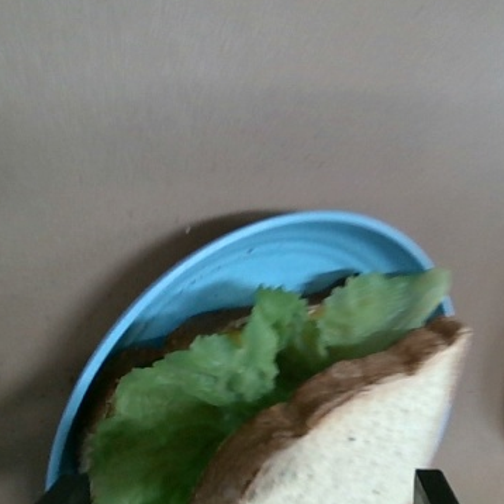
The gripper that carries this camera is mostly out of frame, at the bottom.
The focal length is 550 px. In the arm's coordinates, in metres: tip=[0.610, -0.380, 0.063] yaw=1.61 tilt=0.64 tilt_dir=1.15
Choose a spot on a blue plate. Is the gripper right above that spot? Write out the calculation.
Blue plate: at (296, 251)
Going straight down, the gripper lands at: (256, 484)
Offset right in the image ~ 0.058 m
Offset up in the image ~ 0.047 m
Image right, in the arm's axes = (cos(yaw), sin(yaw)) = (cos(1.61), sin(1.61)) = (-0.039, 0.999)
Image up, in the arm's axes = (-sin(yaw), cos(yaw)) = (-0.999, -0.039)
Move = offset right * image right + offset up * image up = 0.058 * (-0.039, 0.999) + 0.047 * (-0.999, -0.039) = (-0.049, 0.056) m
New position = tip + move = (0.610, -0.380) + (-0.049, 0.056) = (0.561, -0.324) m
Distance to move = sqrt((-0.049)**2 + 0.056**2) = 0.074 m
Lined up (within 0.02 m)? 0.074 >= 0.02, so no
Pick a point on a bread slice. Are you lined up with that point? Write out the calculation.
Bread slice: at (311, 482)
Going straight down, the gripper lands at: (256, 484)
Offset right in the image ~ 0.018 m
Offset up in the image ~ -0.006 m
Image right, in the arm's axes = (cos(yaw), sin(yaw)) = (cos(1.61), sin(1.61)) = (-0.039, 0.999)
Image up, in the arm's axes = (-sin(yaw), cos(yaw)) = (-0.999, -0.039)
Move = offset right * image right + offset up * image up = 0.018 * (-0.039, 0.999) + (-0.006) * (-0.999, -0.039) = (0.005, 0.018) m
New position = tip + move = (0.610, -0.380) + (0.005, 0.018) = (0.615, -0.362) m
Distance to move = sqrt(0.005**2 + 0.018**2) = 0.019 m
Lined up (within 0.02 m)? 0.019 < 0.02, so yes
